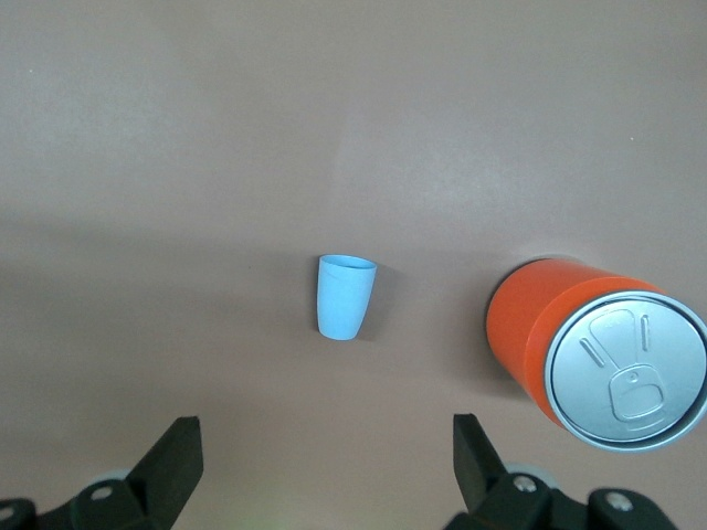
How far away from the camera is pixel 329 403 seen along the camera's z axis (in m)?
0.658

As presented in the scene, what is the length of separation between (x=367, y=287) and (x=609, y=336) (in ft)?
0.938

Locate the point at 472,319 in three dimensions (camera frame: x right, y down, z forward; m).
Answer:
(0.170, 0.078, 0.626)

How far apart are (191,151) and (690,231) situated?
2.343ft

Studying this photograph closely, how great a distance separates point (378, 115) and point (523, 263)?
29.3cm

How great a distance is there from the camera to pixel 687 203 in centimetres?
58.3

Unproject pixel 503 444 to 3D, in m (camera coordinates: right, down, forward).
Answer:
(0.224, 0.271, 0.648)

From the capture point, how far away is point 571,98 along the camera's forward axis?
574mm

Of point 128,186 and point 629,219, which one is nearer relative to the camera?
point 629,219

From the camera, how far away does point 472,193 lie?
23.66 inches

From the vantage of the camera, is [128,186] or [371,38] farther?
[128,186]

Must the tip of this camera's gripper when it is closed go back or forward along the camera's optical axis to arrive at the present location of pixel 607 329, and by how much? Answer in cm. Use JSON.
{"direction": "forward", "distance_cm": 24.8}

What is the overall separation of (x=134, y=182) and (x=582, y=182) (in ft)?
2.114

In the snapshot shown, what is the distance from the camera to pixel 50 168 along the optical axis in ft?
2.078

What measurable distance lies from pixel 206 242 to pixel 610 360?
1.761 ft

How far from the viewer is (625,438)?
428 mm

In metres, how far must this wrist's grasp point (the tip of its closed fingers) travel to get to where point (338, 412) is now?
0.523

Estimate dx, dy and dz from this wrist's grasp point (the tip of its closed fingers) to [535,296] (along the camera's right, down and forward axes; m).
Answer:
(0.218, -0.025, 0.329)

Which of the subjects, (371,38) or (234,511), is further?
(234,511)

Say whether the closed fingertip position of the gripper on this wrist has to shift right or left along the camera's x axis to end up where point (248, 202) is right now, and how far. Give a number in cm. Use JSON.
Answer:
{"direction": "left", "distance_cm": 14.7}

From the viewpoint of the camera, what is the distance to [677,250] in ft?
1.942

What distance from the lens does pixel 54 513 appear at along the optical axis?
110 mm

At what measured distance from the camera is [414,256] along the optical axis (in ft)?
2.032

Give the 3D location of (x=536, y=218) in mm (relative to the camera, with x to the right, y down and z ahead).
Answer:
(253, -69, 599)

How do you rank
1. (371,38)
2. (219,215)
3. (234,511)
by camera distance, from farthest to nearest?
(234,511)
(219,215)
(371,38)

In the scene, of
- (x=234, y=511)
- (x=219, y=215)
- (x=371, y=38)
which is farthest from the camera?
(x=234, y=511)

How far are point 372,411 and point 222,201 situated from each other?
38.8 cm
